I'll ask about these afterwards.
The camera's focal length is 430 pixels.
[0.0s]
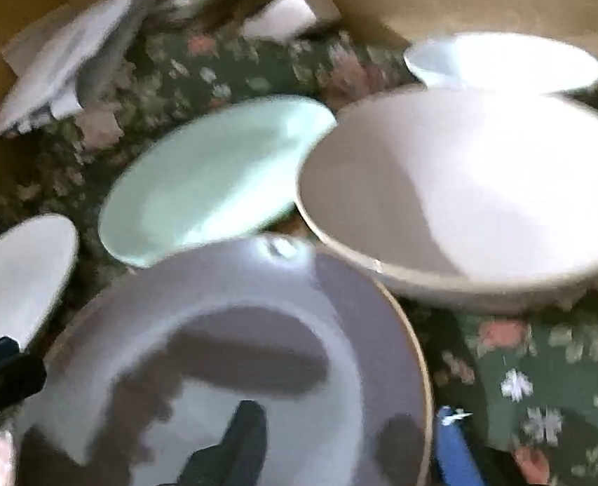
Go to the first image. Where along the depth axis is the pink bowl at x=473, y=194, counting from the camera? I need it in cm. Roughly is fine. 22 cm from the camera.
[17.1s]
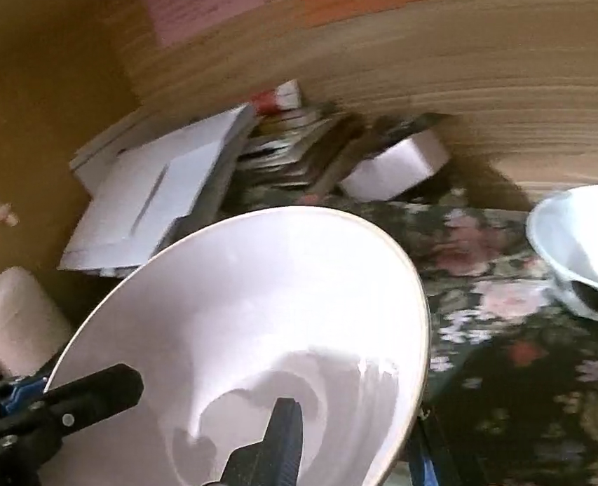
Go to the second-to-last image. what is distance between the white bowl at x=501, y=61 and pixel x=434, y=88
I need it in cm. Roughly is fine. Best guess: 14 cm.
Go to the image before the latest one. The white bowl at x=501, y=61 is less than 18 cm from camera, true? no
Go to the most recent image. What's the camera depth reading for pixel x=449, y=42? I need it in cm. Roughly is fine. Close to 31 cm.
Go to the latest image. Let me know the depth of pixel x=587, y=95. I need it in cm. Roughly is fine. It's about 27 cm away.
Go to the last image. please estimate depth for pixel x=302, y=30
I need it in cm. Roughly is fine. About 36 cm.
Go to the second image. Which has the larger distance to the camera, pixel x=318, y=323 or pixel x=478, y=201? I think pixel x=478, y=201.
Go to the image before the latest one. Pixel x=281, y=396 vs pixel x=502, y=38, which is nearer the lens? Pixel x=281, y=396 is closer.
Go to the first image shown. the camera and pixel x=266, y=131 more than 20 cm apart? yes
